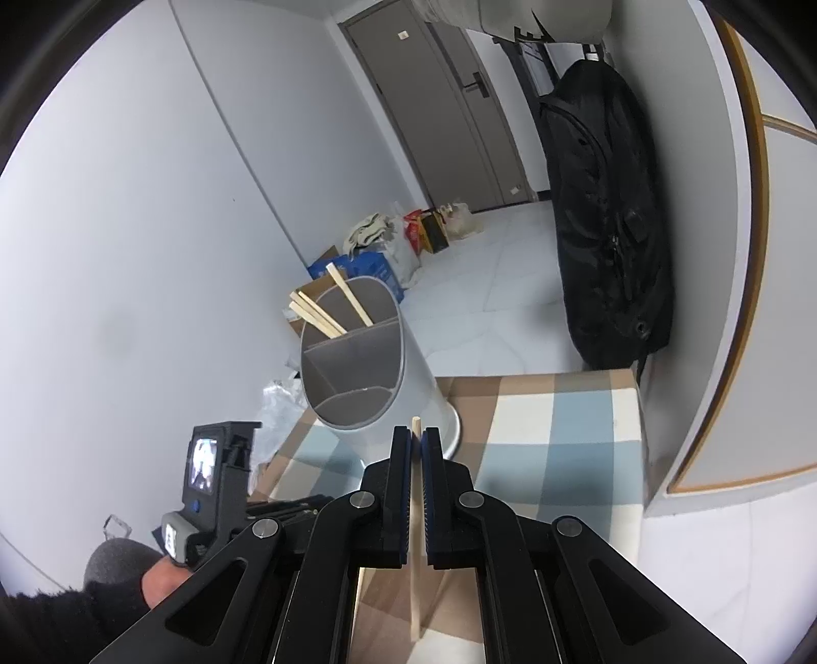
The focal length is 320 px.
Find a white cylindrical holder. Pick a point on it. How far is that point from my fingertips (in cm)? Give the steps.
Where the fingertips would meet: pixel (418, 441), depth ≈ 12.9 cm
White cylindrical holder: pixel (350, 370), depth ≈ 28.8 cm
Ahead = object depth − fingertip depth = 28.8 − 12.9 = 15.9 cm
Right of the fingertips ≈ -6.2 cm
Down from the fingertips ≈ -2.2 cm
Total distance = √(ahead² + right² + down²) = √(15.9² + (-6.2)² + (-2.2)²) = 17.2 cm
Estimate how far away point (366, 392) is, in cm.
25.1
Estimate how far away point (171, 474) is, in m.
0.756
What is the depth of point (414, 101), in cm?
179.7
